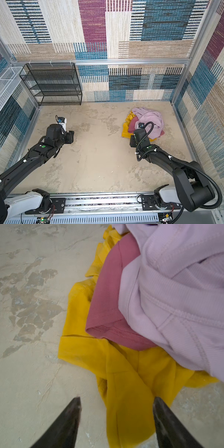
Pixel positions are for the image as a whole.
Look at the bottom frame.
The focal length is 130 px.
(1) In the wrist camera image, what side-to-side and up-down translation aligns the tool tip with the rose-red cloth at column 108, row 302 (inches)? Roughly is fine. Just the number. Use signs: + is right and up.
Solution: [0, 2]
(2) Given the gripper's current pointing direction, how far ahead of the fingertips is the rose-red cloth at column 108, row 302 (inches)? Roughly is fine. Just the number.
Solution: 4
